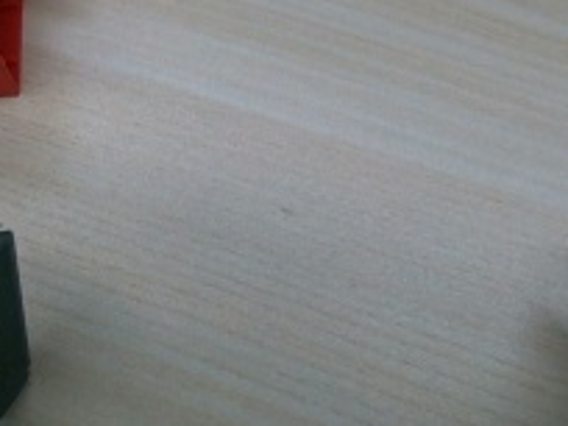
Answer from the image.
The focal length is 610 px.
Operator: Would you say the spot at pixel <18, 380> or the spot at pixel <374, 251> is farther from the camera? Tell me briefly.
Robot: It would be the spot at pixel <374, 251>.
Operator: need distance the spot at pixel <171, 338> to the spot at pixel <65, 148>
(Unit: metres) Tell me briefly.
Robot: ~0.043 m
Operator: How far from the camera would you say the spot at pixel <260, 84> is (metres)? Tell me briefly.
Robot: 0.123 m or so.
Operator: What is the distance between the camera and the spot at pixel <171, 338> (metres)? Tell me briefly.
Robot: About 0.098 m.
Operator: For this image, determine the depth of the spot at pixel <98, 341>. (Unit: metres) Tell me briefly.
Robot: 0.098 m, roughly.
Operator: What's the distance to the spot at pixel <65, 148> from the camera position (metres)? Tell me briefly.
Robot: That's 0.114 m.
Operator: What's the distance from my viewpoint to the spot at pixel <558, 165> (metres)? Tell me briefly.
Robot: Maybe 0.117 m.
